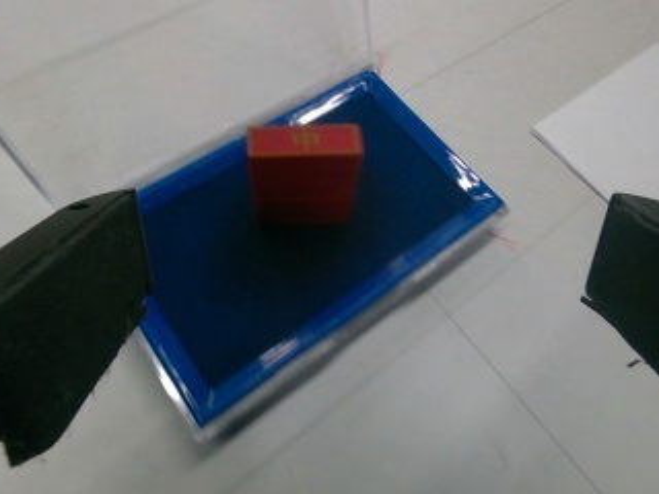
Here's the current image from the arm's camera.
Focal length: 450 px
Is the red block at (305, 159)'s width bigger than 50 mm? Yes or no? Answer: No.
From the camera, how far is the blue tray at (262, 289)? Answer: 15.1 cm.
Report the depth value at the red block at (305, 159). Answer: 13.0 cm.
